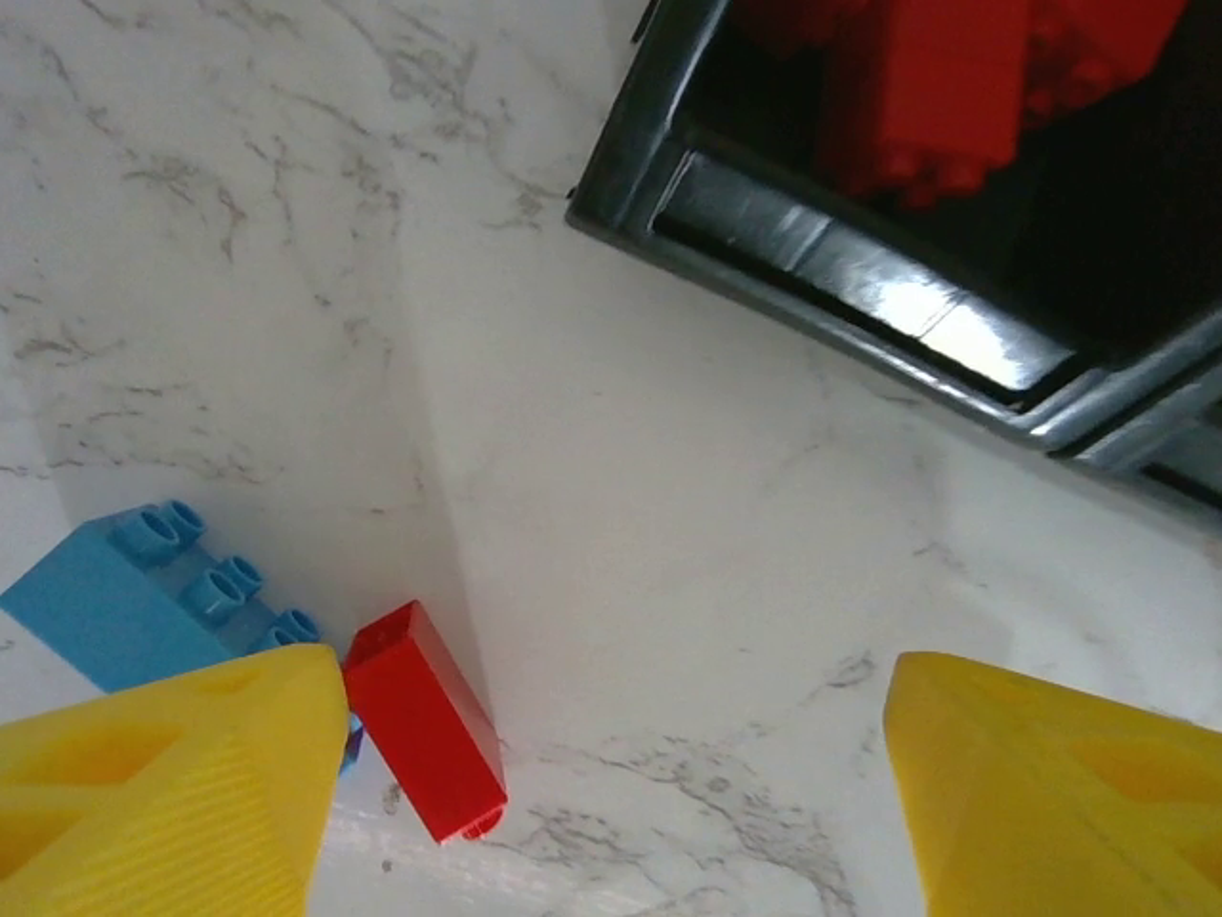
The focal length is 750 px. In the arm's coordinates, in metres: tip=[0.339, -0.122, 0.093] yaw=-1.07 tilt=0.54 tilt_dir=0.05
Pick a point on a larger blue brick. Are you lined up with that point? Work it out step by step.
Larger blue brick: at (128, 600)
Where the gripper would land: (529, 571)
Error right in the picture ≈ -0.074 m
Error up in the picture ≈ 0.003 m
Picture right, in the arm's axes = (cos(yaw), sin(yaw)) = (cos(-1.07), sin(-1.07)) = (0.480, -0.877)
Picture up, in the arm's axes = (-sin(yaw), cos(yaw)) = (0.877, 0.480)
Move = error right × picture right + error up × picture up = -0.074 × (0.480, -0.877) + 0.003 × (0.877, 0.480) = (-0.033, 0.066) m
Goal = tip + move = (0.339, -0.122) + (-0.033, 0.066) = (0.306, -0.056) m
Distance to move = √((-0.033)² + 0.066²) = 0.074 m
Lined up (within 0.02 m)? 0.074 ≥ 0.02, so no
